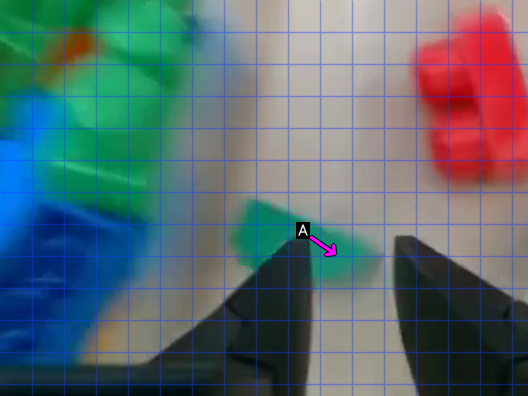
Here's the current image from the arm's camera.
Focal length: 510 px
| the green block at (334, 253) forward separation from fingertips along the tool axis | 8 cm |
